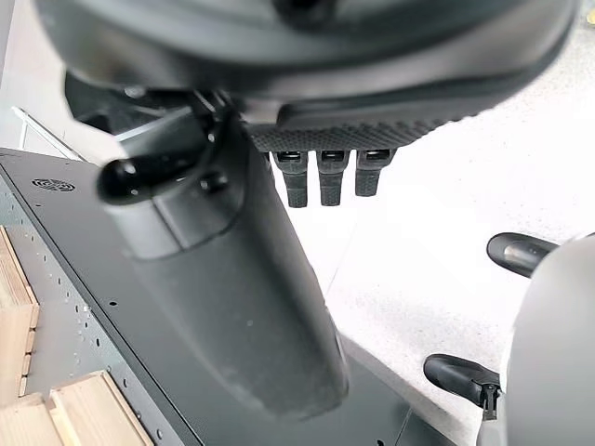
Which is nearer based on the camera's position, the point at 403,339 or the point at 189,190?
the point at 189,190

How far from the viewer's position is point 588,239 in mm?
168

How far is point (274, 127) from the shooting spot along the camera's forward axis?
6.8 cm

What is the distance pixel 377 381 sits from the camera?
0.591 m

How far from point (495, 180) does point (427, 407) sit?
1.523ft

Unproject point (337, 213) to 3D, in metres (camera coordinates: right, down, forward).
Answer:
(0.095, -0.047, 0.679)

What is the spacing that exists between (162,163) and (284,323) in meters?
0.047

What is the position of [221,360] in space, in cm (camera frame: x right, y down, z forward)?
(-1.9, 3.2, 6.9)

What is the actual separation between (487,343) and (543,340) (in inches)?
19.46

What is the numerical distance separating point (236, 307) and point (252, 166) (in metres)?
0.033

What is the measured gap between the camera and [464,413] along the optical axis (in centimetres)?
54.7

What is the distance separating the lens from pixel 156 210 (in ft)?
0.173

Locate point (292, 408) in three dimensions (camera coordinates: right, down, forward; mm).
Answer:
(-2, 50, 80)

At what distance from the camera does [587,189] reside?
457 mm

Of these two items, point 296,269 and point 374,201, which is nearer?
point 296,269

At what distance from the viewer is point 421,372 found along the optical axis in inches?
23.00

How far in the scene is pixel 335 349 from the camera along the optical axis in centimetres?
8.9

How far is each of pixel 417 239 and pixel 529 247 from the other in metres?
0.180

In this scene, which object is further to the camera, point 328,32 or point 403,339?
point 403,339

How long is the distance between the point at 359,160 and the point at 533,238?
0.521 metres

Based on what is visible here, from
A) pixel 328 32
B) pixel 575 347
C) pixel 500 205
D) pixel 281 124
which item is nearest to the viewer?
pixel 328 32

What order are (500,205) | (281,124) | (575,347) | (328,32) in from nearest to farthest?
(328,32) → (281,124) → (575,347) → (500,205)

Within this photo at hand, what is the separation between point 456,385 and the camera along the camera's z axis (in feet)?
1.708
